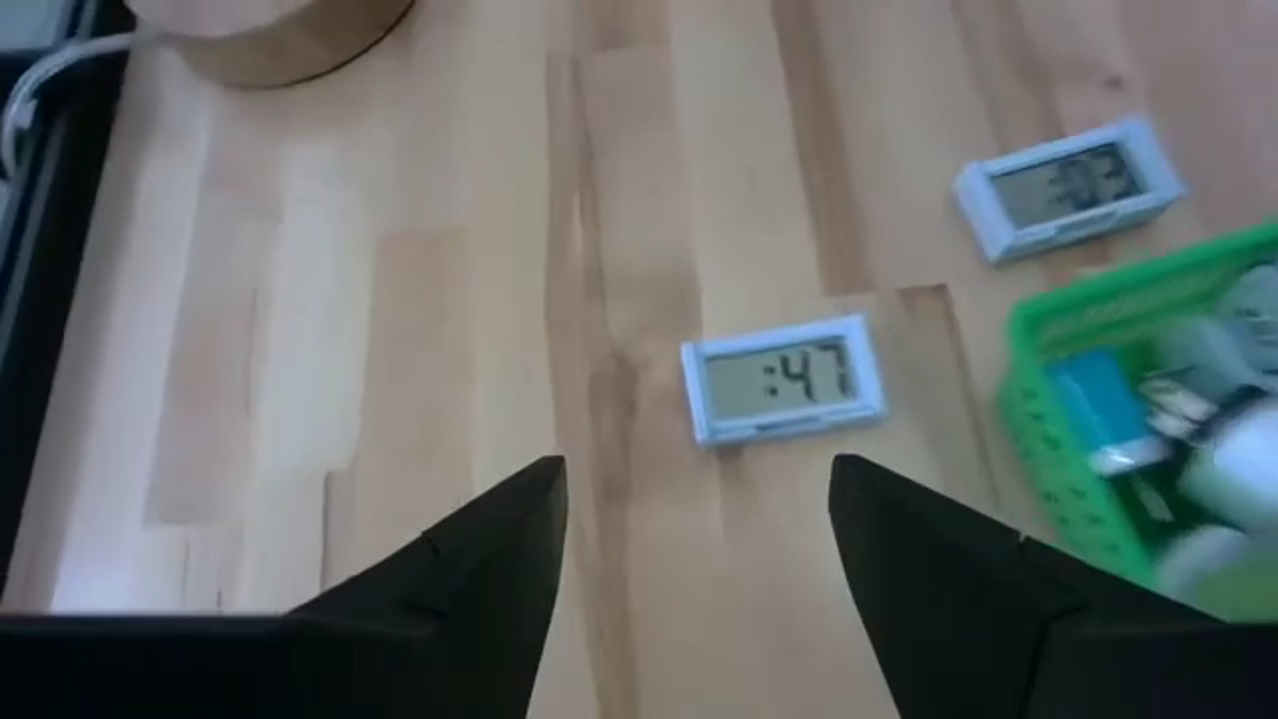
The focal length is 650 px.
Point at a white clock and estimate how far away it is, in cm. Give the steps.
Pixel: (1085, 186)
Edges: (1055, 142), (1082, 238)
Size in the image = √((1082 − 1055)² + (238 − 142)²) = 100 px
Actual size ≈ 3.6 cm
Depth = focal length × actual size ÷ size in the image = 650 × 3.6 ÷ 100 = 23.4 cm
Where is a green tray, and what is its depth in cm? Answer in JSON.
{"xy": [1103, 312], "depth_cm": 17.4}
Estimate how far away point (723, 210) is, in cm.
24.9
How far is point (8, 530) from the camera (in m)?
0.24
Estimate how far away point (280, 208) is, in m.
0.28
